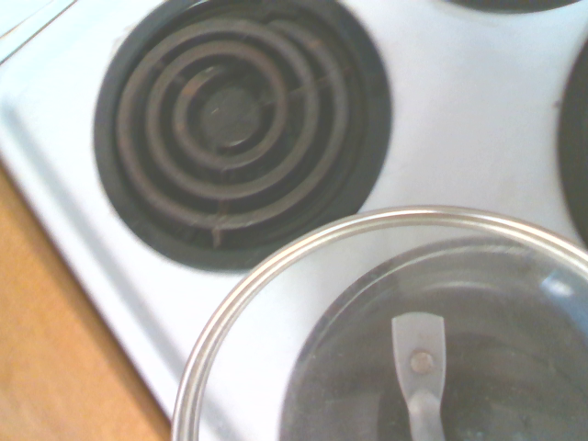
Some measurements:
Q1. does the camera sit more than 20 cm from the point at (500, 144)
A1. Yes

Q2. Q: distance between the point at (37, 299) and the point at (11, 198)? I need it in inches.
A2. Roughly 2.6 in in a straight line.

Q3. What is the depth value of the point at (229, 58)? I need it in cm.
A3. The camera is 34.0 cm from the point at (229, 58).

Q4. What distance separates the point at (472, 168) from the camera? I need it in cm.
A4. 32.0 cm from the camera.

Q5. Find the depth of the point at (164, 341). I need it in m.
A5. Roughly 0.326 m.

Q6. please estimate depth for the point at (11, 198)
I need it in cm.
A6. 34.8 cm or so.

